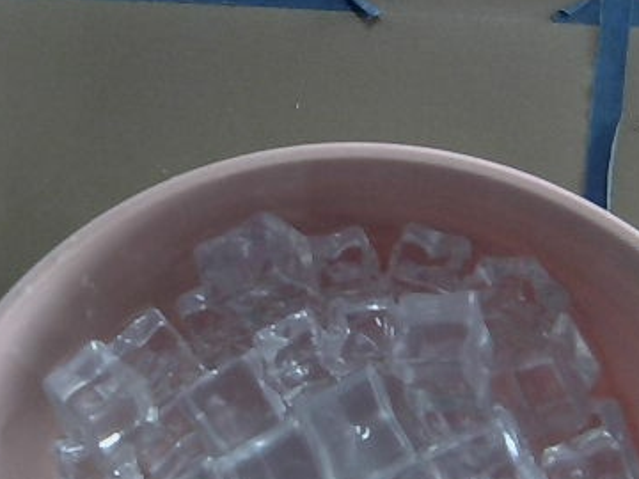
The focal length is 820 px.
The z-distance from the camera to the spot at pixel (139,284) is 21.0 cm.
As far as I can tell, the spot at pixel (304,217) is 21.1 cm from the camera.
The distance from the camera to the spot at pixel (460,327) comes out to 21.0 cm.
The range from the camera to the spot at pixel (203,403) is 21.5 cm.
The estimated depth of the spot at pixel (552,416) from the camera is 21.1 cm.
